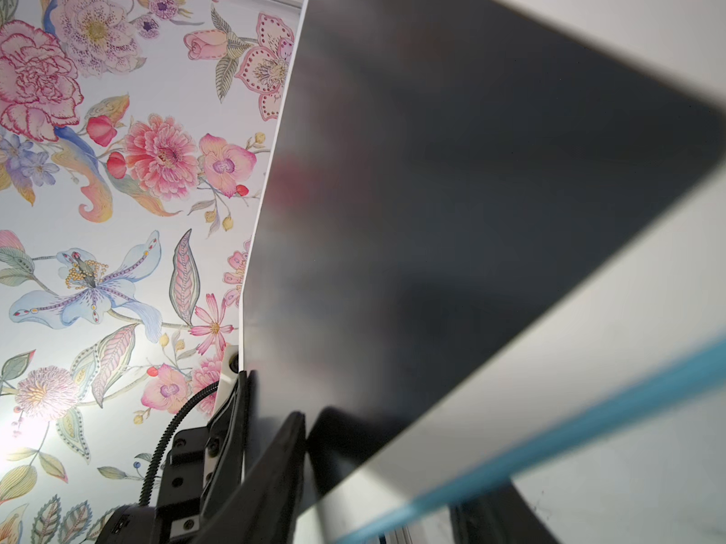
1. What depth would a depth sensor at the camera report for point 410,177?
5.9 centimeters
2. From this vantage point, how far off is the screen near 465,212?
4.9 centimeters
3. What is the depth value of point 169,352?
58.1 centimeters
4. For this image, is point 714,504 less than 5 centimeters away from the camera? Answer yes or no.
no
